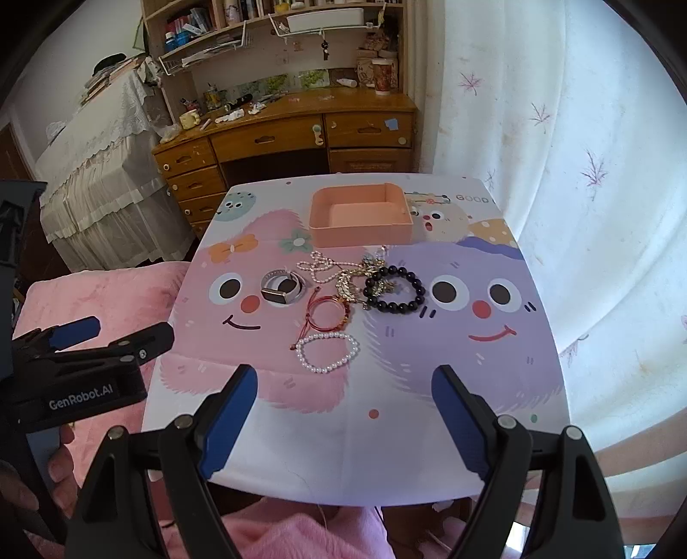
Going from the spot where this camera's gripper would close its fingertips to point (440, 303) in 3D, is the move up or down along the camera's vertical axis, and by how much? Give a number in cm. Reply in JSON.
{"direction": "up", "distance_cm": 2.5}

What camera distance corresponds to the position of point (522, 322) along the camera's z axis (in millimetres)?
348

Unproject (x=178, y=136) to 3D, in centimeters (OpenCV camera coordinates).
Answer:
(-77.7, -74.8, 87.3)

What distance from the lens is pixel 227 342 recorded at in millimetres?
372

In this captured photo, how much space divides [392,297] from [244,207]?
409 mm

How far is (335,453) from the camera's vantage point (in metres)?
0.278

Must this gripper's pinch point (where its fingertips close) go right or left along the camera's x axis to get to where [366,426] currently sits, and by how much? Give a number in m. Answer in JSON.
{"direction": "right", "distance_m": 0.026}

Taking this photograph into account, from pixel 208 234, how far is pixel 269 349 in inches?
12.89

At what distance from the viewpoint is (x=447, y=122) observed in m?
0.526

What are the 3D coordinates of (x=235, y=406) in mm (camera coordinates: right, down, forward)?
(-45, 45, 94)

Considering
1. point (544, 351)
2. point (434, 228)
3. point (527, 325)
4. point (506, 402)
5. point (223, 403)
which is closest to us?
point (223, 403)

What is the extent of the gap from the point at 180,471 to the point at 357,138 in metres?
1.066

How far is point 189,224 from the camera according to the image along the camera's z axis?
1.256 metres

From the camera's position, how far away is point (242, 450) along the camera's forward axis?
28.2 centimetres

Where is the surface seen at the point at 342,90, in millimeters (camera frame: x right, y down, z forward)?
(-11, -967, 961)

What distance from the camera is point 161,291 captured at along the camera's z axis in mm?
613

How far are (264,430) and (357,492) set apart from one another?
0.462 ft

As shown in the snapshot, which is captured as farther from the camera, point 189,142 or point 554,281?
point 189,142

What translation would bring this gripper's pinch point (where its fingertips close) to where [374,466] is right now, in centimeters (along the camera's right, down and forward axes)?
(3.5, 16.6, 13.6)

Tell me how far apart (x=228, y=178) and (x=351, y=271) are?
98.1cm

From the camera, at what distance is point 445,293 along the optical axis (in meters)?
0.390

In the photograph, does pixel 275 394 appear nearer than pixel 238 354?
Yes

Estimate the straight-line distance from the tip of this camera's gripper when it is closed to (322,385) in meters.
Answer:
0.217

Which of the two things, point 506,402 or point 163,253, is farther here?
point 163,253

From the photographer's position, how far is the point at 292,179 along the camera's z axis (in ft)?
1.994

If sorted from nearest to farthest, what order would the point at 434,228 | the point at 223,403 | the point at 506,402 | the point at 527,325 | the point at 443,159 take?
the point at 223,403 < the point at 506,402 < the point at 527,325 < the point at 434,228 < the point at 443,159

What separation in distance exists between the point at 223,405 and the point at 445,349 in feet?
1.040
